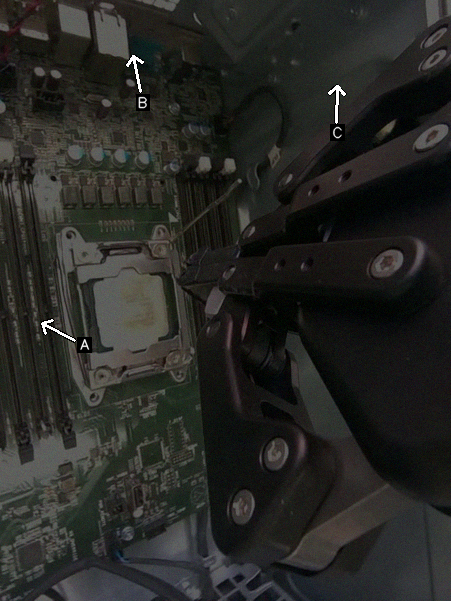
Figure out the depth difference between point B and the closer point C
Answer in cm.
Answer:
3.1
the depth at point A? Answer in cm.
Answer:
19.9
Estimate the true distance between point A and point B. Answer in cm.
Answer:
16.8
